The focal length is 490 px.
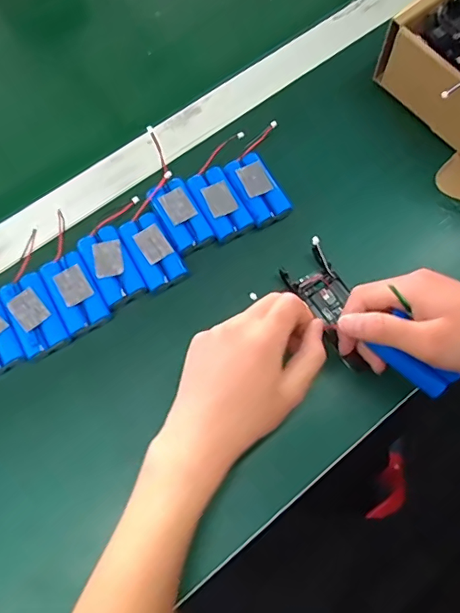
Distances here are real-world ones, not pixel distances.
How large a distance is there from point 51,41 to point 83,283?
129.4 centimetres

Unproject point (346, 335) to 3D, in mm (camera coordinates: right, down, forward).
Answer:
(85, 21, 357)

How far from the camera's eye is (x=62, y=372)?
40.2 centimetres

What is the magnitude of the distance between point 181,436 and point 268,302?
0.106 m

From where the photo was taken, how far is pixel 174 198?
0.430 m

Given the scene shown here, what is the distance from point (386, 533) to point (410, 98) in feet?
1.405

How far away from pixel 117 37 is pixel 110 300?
121.6cm

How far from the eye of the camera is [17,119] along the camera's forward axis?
5.188 feet

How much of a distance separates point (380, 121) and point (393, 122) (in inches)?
0.52

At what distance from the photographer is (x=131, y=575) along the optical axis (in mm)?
304

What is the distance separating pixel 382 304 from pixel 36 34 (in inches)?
57.69

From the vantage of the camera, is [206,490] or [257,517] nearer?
[206,490]

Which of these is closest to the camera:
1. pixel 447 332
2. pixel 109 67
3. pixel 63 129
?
pixel 447 332

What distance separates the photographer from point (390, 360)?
0.356 metres

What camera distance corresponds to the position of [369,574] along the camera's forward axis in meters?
0.470

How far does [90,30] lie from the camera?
1.343 meters

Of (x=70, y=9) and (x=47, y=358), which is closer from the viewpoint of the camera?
(x=47, y=358)

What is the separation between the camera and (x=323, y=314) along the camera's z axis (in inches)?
16.12

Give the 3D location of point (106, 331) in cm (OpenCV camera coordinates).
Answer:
(-10.4, 2.1, 41.7)

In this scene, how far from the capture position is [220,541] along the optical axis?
38.8cm

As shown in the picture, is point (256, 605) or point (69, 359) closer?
point (69, 359)

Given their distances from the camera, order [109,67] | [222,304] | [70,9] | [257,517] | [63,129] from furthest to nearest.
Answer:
[63,129] > [109,67] > [70,9] > [222,304] > [257,517]

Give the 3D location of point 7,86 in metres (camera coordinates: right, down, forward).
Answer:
(-0.693, -0.685, 1.525)
